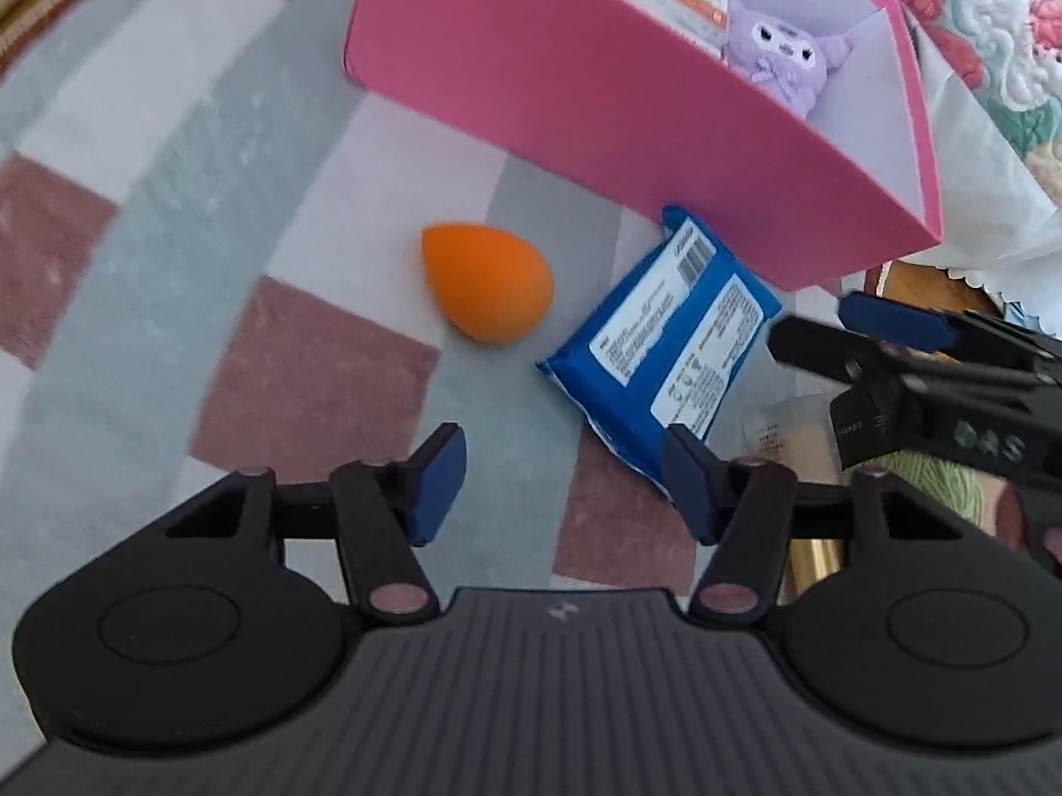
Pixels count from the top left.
Q: I'm curious how wide the orange egg-shaped sponge at (489, 280) is. Round it.
A: It's about 0.05 m across.
Q: How far is the orange egg-shaped sponge at (489, 280) from where the picture was taken? Round it.
A: The orange egg-shaped sponge at (489, 280) sits about 0.20 m away.
